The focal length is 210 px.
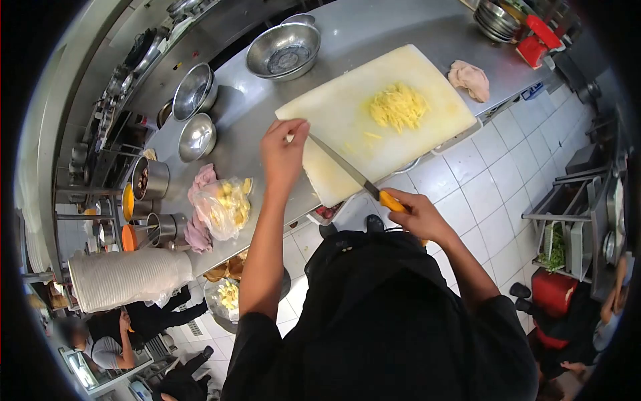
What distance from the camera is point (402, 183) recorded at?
4.227ft

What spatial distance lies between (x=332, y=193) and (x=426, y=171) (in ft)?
3.334

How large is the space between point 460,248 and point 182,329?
2.755 metres

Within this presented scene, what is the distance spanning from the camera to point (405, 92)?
1.375ft

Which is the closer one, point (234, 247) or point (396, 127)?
point (396, 127)

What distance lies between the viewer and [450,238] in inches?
12.33

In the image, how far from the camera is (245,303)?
0.997ft

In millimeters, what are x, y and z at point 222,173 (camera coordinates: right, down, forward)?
(-336, -98, 600)

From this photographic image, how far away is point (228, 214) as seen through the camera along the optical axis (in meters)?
0.478

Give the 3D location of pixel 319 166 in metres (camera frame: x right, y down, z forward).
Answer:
(-0.017, -0.090, 0.483)

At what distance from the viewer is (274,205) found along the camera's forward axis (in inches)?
12.48

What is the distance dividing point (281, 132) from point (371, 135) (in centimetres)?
23.9

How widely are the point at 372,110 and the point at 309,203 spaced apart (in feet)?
0.935

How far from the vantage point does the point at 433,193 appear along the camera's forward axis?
48.99 inches

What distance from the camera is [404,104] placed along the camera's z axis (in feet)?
1.369

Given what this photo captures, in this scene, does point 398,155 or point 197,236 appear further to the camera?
point 197,236

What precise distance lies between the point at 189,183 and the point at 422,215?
2.470ft

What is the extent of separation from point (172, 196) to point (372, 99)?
30.53 inches

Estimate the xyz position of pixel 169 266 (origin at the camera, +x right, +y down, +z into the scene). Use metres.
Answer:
(-0.501, 0.197, 0.488)

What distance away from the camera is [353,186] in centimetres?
45.9
